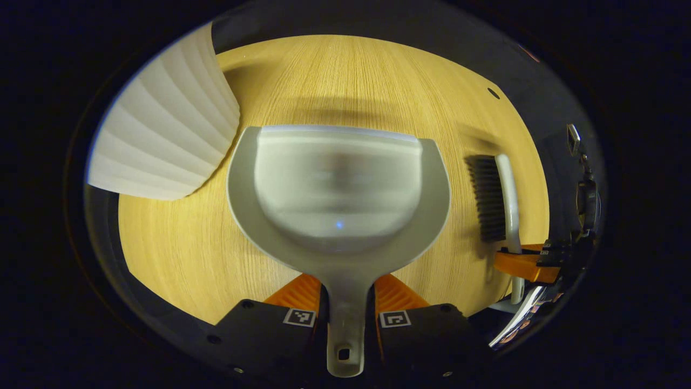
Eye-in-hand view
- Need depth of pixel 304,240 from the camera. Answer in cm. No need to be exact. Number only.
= 15
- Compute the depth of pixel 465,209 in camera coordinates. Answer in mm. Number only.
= 200
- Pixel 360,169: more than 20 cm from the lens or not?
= No
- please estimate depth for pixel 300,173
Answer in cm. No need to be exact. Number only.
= 16
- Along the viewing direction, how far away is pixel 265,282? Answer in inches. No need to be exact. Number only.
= 6
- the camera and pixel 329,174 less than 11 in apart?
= Yes
